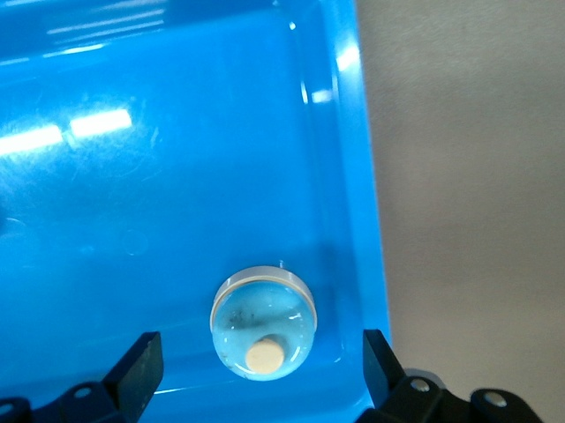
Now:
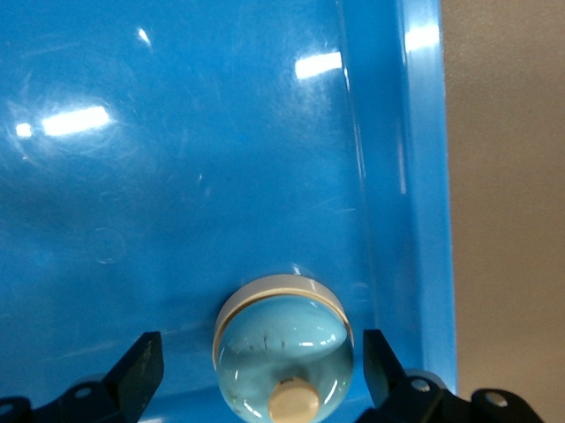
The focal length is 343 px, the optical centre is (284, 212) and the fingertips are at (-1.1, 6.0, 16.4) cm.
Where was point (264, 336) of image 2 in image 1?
[246, 311]
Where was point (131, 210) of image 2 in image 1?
[153, 210]
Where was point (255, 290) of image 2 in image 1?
[240, 277]
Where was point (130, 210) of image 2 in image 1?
[152, 210]
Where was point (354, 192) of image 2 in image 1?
[314, 193]
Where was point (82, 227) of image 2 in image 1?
[115, 226]
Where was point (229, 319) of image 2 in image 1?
[222, 299]
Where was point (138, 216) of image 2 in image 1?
[158, 215]
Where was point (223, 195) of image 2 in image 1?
[221, 196]
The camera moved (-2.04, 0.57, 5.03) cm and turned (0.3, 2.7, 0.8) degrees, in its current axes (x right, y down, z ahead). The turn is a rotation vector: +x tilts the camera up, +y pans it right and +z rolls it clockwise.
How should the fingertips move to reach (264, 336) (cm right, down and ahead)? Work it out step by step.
Match in image 1: (246, 311)
Lens distortion: small
With the camera's turn undone = (246, 311) rotated by (-0.3, -2.7, -0.8) degrees = (231, 314)
Parallax in x = 231 − 264 = -33 px
Pixels from centre = 231 − 284 = -53 px
Depth = (focal length × move right − pixels from centre × move ahead) / parallax = (343 × (-2.04) − (-53) × 5.03) / (-33) = (-699.72 − (-266.59)) / (-33) = -433.13 / (-33) = 13.1 cm
Right of the camera = (x − centre x) × depth / focal length = (264 − 284) × 13.1 / 343 = -0.8 cm
Down from the camera = (y − centre y) × depth / focal length = (336 − 212) × 13.1 / 343 = 4.7 cm
From the fingertips = (right, down, depth) − fingertips = (-0.8, 4.7, 13.1) − (-1.1, 6.0, 16.4) = (0.3, -1.3, -3.3) cm
Between the fingers? maybe
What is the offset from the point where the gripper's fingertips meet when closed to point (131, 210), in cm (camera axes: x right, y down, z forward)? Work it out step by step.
Match in image 1: (153, 210)
Lens distortion: small
With the camera's turn undone = (153, 210) rotated by (-0.3, -2.7, -0.8) degrees = (134, 214)
Parallax in y = 214 − 210 = 4 px, too small to triangulate
Depth by eye ≈ 14.4 cm
Right of the camera = (x − centre x) × depth / focal length = (131 − 284) × 14.4 / 343 = -6.4 cm
Down from the camera = (y − centre y) × depth / focal length = (210 − 212) × 14.4 / 343 = -0.1 cm
From the fingertips = (right, down, depth) − fingertips = (-6.4, -0.1, 14.4) − (-1.1, 6.0, 16.4) = (-5.3, -6.1, -2.0) cm
Between the fingers? no
